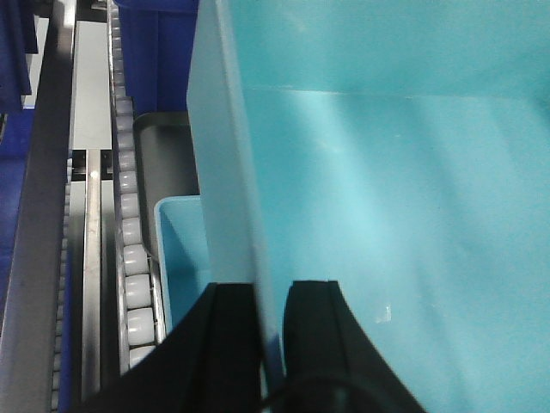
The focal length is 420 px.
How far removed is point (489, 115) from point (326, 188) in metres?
0.137

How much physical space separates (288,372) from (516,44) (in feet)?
0.879

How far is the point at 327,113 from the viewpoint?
0.840 ft

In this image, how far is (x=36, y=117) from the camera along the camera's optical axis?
488 millimetres

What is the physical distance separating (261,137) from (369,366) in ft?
0.558

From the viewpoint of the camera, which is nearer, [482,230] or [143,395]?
[143,395]

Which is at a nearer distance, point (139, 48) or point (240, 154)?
point (240, 154)

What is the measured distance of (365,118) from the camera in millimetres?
263

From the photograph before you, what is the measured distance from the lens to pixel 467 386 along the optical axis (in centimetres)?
21.9

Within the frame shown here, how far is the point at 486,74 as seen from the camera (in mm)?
276

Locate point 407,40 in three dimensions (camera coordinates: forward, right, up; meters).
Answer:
(0.235, 0.078, 0.081)

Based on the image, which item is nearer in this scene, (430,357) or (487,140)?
(430,357)

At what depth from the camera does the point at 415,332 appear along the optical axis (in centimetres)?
22.3

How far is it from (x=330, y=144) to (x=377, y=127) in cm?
3.6

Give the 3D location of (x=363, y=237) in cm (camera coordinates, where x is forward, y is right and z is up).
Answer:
(23.3, 5.4, -2.7)

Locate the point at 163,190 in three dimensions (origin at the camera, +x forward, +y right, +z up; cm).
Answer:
(48.7, -11.6, -0.3)

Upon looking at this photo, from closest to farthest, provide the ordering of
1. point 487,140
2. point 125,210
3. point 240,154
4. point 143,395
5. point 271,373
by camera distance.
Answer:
point 143,395 < point 271,373 < point 240,154 < point 487,140 < point 125,210

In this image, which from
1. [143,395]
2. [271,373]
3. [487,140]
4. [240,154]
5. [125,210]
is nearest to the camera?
[143,395]

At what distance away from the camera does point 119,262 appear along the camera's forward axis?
0.455m

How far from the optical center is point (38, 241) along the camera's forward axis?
39.1cm

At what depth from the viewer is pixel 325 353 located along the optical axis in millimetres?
82

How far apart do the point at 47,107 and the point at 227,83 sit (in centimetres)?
45.4

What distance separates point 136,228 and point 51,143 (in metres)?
0.138
